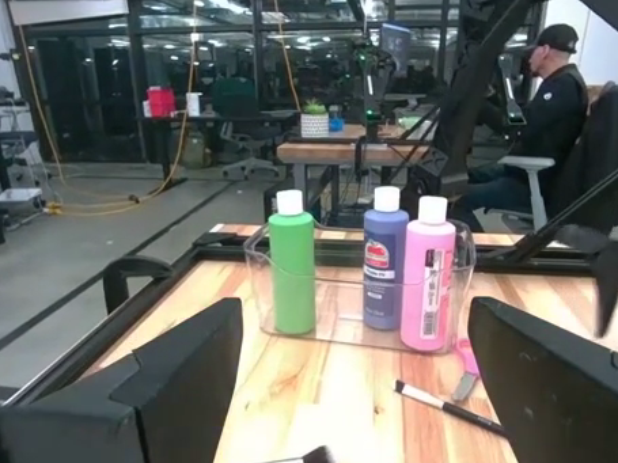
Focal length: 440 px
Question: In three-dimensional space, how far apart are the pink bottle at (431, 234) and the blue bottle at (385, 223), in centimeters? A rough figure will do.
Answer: Approximately 5 centimeters.

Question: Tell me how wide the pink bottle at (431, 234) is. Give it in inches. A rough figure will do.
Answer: Probably around 2 inches.

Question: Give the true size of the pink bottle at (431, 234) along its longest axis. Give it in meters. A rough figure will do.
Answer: That's around 0.17 meters.

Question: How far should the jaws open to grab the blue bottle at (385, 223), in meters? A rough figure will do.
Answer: 0.04 meters or so.

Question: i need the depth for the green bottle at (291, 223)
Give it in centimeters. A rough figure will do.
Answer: 46 centimeters, roughly.

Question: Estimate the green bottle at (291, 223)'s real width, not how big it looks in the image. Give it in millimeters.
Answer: I'd say 46 millimeters.

